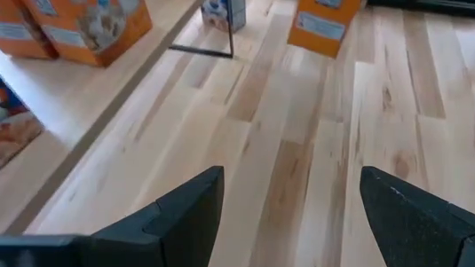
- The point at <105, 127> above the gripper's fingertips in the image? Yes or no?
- yes
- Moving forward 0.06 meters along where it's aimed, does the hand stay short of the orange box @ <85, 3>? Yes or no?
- yes
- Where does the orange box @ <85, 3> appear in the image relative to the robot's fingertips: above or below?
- above
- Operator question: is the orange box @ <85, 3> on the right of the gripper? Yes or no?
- no
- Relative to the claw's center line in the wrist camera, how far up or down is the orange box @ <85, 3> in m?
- up by 0.071 meters
